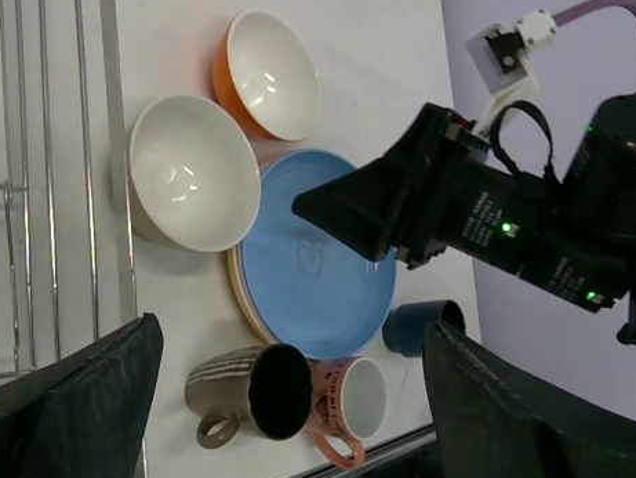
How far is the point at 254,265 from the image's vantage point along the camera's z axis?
46.8 cm

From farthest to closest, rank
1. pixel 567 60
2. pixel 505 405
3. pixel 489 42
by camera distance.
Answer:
pixel 567 60
pixel 489 42
pixel 505 405

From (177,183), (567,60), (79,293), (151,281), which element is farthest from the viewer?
(567,60)

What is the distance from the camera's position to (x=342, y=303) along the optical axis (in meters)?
0.543

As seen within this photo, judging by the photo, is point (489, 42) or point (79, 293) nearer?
point (489, 42)

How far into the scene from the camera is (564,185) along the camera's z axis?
0.285m

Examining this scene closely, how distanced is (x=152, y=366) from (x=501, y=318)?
80.8 centimetres

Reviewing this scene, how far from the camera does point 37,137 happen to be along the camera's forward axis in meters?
0.361

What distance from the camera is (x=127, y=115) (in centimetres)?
41.7

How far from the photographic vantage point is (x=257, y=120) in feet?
1.487

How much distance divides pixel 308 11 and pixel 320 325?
356 mm

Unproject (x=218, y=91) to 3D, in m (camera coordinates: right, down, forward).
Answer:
(-0.085, -0.125, 0.465)

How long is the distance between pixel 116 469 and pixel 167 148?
357 mm

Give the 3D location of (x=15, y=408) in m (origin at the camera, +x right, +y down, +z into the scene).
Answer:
(-0.048, 0.027, 0.083)

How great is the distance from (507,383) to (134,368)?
0.084m

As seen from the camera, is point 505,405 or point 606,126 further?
point 606,126

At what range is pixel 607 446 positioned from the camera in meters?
0.066

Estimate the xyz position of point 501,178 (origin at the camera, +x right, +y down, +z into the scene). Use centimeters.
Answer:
(10.8, -3.5, 32.1)

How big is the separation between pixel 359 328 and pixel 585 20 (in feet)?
2.018

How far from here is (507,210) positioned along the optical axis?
1.028ft

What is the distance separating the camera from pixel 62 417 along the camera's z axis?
91mm

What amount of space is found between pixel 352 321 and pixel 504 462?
459 mm

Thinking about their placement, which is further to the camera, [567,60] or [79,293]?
[567,60]
